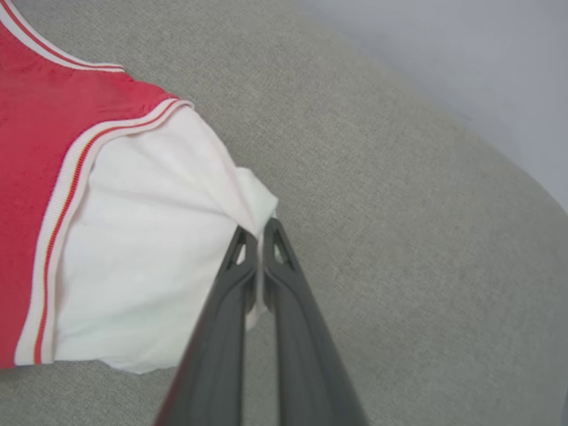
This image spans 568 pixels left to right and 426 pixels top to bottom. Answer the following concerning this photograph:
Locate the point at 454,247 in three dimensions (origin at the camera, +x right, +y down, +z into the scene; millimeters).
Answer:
(146, 30, 260)

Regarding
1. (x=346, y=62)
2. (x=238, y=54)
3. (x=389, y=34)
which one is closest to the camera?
(x=238, y=54)

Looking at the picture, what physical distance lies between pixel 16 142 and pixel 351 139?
9.65 inches

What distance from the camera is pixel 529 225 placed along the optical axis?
1.002 feet

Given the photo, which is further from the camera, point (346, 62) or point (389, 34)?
point (389, 34)

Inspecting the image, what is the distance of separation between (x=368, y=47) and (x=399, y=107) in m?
0.23

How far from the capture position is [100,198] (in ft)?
0.52

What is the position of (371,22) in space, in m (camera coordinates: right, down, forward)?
(0.125, -0.275, 0.420)

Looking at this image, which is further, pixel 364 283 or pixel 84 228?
pixel 364 283

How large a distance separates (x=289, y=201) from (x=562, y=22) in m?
0.38

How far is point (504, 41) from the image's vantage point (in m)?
0.36

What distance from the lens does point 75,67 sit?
19.1 centimetres

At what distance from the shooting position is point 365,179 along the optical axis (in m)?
0.25

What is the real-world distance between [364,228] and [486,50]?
1.082 feet

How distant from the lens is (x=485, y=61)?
1.283 feet

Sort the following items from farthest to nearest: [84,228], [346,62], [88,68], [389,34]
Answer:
[389,34] > [346,62] > [88,68] > [84,228]

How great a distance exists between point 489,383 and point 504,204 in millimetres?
166

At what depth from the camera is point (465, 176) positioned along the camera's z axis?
0.29m

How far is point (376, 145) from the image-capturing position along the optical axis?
26.1 centimetres

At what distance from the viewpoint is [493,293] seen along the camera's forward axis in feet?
0.86

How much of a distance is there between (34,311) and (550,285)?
43.0 cm

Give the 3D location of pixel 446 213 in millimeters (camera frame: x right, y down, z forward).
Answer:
(142, 1, 267)

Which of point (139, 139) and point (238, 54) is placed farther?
point (238, 54)
